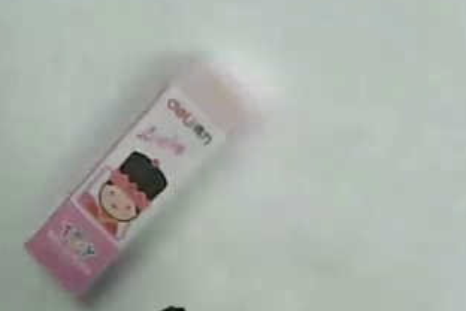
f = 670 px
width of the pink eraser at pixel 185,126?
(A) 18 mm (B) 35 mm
(A)

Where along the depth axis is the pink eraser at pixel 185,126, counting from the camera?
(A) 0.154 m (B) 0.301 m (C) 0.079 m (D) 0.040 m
(A)

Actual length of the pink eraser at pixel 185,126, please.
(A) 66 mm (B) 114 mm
(A)

